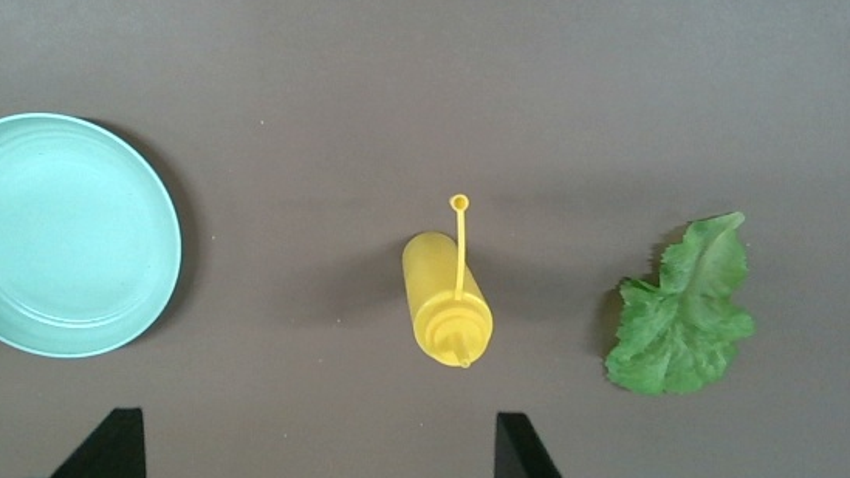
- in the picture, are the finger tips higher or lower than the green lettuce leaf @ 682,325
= lower
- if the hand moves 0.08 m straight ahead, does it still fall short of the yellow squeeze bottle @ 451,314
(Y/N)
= Y
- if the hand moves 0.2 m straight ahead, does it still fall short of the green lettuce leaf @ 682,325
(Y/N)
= Y
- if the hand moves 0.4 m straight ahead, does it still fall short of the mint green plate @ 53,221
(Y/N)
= N
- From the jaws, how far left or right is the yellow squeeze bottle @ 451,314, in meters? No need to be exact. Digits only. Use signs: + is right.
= 0.06
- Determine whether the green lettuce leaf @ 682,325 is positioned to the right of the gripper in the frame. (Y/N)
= Y
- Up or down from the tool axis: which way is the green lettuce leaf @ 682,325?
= down
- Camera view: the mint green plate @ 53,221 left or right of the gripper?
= left
